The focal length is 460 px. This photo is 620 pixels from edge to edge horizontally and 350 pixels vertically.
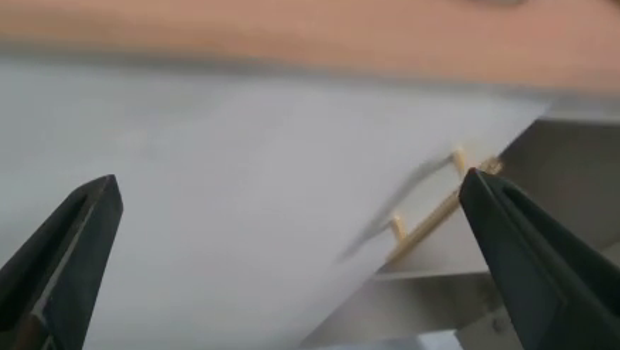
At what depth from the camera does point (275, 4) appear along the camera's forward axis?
0.17 metres

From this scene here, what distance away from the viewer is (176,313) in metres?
0.45

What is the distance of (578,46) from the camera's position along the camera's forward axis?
25.4cm

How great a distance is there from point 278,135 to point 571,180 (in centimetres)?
61.2

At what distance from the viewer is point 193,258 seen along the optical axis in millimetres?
358

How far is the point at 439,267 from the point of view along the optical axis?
0.63 m

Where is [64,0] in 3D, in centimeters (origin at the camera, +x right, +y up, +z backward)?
(-7.1, 5.0, -12.8)

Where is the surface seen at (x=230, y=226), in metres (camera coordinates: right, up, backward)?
(-0.059, -0.037, -0.330)

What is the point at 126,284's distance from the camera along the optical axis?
0.36 meters

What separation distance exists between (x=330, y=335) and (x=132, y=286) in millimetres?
513

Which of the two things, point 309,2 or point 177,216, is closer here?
point 309,2

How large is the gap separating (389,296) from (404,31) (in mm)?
768

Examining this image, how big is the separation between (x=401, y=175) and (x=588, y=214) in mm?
479

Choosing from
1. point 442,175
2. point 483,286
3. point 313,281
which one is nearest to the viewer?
point 442,175

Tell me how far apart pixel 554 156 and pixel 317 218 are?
1.735 feet

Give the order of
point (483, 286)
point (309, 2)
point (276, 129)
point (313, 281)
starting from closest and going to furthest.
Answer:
1. point (309, 2)
2. point (276, 129)
3. point (313, 281)
4. point (483, 286)

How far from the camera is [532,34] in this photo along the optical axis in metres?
0.24

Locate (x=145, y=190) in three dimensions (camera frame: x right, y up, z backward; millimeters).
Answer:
(-98, -9, -266)

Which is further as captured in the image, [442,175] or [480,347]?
[480,347]

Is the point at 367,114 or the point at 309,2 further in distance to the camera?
the point at 367,114

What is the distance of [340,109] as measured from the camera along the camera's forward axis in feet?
0.86

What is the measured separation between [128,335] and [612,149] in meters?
0.67

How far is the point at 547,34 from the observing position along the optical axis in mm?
249
